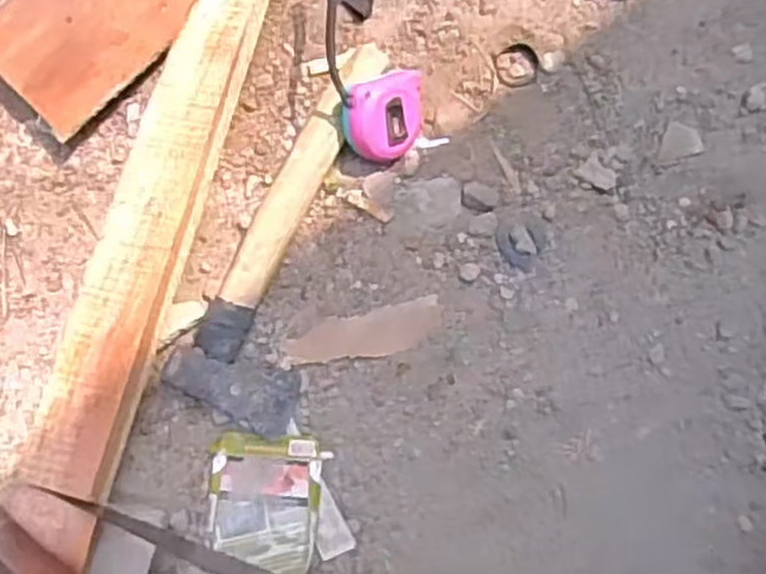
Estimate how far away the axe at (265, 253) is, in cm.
62.0
